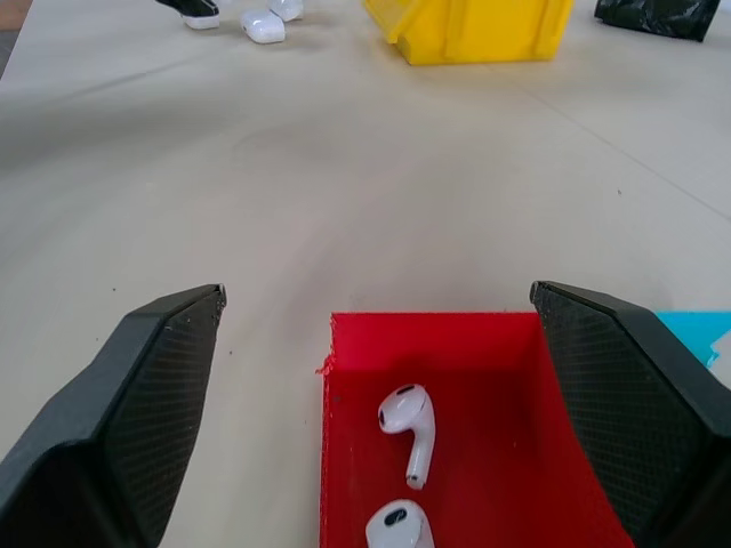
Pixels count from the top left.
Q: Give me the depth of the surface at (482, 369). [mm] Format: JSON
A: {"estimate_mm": 174}
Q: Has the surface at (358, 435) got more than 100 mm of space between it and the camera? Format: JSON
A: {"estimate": true}
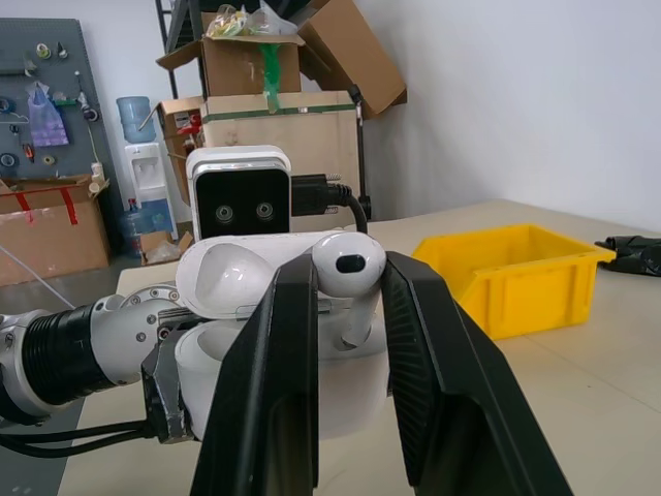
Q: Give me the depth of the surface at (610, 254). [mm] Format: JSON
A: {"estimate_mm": 401}
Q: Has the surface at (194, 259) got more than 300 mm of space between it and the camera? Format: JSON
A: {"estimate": false}
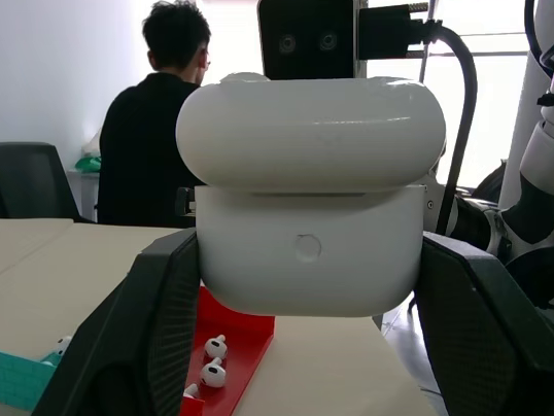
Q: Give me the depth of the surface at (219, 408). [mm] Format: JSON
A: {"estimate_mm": 262}
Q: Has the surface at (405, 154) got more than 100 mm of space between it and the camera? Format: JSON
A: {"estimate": false}
